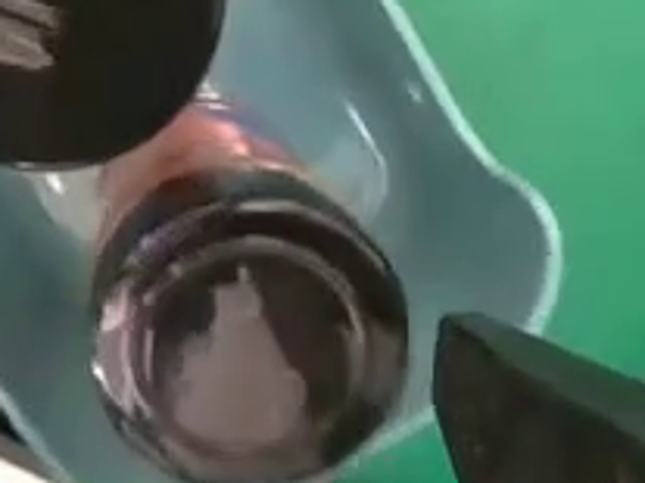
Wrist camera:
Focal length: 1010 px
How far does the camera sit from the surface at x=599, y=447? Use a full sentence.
The surface at x=599, y=447 has a depth from the camera of 3.4 inches.
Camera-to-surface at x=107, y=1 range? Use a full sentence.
In this image, the depth of the surface at x=107, y=1 is roughly 4.8 inches.
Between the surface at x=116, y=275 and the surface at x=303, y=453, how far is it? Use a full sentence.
The distance separating the surface at x=303, y=453 and the surface at x=116, y=275 is roughly 1.5 inches.
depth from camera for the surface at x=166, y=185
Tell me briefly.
The depth of the surface at x=166, y=185 is 5.9 inches.
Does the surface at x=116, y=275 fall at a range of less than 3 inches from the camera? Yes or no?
no
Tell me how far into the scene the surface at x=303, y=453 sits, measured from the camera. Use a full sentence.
The camera sees the surface at x=303, y=453 at a depth of 5.9 inches.
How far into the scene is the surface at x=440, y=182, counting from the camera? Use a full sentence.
The estimated depth of the surface at x=440, y=182 from the camera is 8.8 inches.
